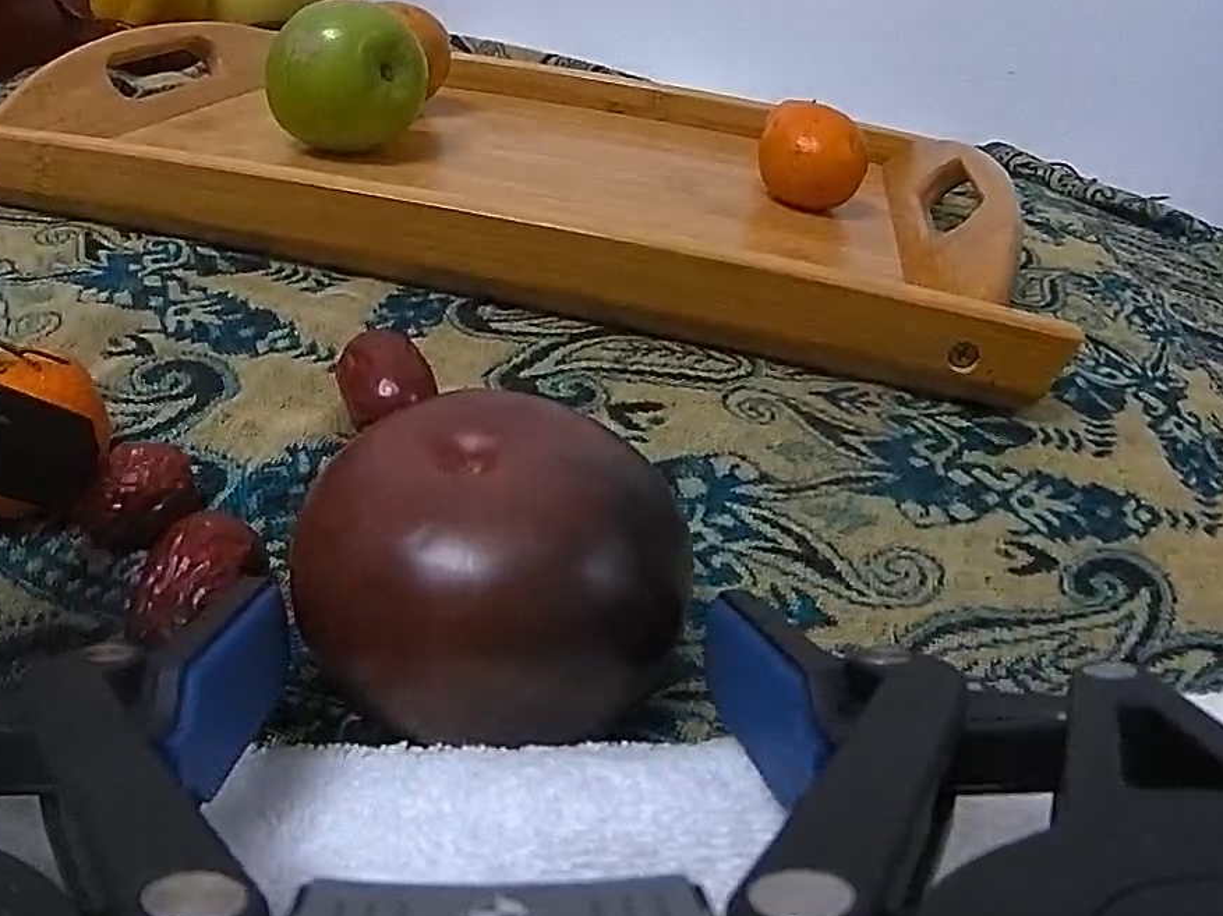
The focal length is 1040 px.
Query: First claim: the dark red round fruit at (487, 559) is nearer the camera than the tangerine at (812, 156). Second claim: the tangerine at (812, 156) is nearer the camera than the dark red round fruit at (487, 559). Which is true, the second claim or the first claim?
Result: the first claim
Query: Which one, the tangerine at (812, 156) or the dark red round fruit at (487, 559), is not the leftmost of the two?
Result: the tangerine
Query: If each object's y is its pixel distance from the top edge of the image, which is farther from zero, the dark red round fruit at (487, 559) or the green apple at (347, 69)?
Result: the dark red round fruit
Query: Suppose I rotate this shot 90° clockwise to make it portrait. Will the green apple at (347, 69) sit higher or lower in the frame than the tangerine at (812, 156)?
Result: higher
Query: Which image half, left or right, should the arm drop a lid in so it is on the other side from the part of the wooden tray at (859, 289)?
Result: left
